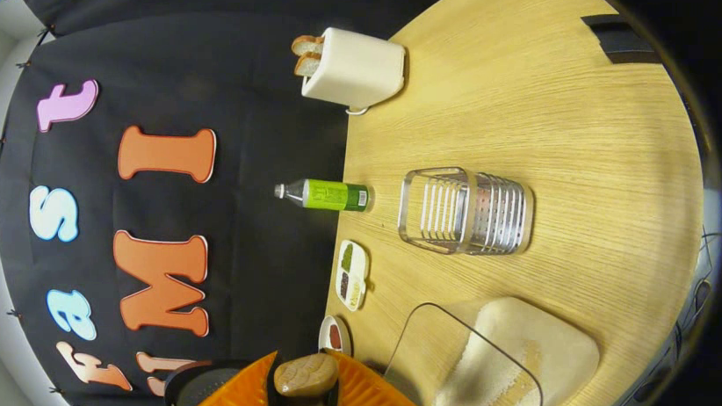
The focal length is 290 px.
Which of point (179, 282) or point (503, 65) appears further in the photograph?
point (179, 282)

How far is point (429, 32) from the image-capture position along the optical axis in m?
0.40

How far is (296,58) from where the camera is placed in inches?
29.54

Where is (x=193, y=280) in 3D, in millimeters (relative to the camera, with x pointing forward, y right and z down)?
(690, -487, 259)

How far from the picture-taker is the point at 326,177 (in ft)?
2.72

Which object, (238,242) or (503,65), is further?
(238,242)

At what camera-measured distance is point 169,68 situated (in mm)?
602

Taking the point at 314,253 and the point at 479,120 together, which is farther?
the point at 314,253

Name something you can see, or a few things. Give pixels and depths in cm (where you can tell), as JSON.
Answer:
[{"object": "wire chopstick holder", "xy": [466, 212]}, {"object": "white toaster", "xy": [352, 67], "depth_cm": 41.4}, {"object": "wooden spoon", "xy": [305, 376], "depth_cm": 9.4}, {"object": "green bottle", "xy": [327, 195], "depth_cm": 55.6}]

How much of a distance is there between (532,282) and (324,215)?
666 millimetres

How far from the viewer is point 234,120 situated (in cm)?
70.6

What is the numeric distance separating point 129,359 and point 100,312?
0.810ft

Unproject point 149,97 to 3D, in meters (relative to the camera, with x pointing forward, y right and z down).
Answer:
(0.593, -0.584, -0.375)

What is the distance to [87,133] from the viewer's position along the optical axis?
0.52 meters

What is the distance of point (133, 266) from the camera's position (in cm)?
60.7

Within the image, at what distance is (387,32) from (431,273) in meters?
0.87

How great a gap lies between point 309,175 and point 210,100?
1.276 feet

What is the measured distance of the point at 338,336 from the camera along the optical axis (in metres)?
0.66
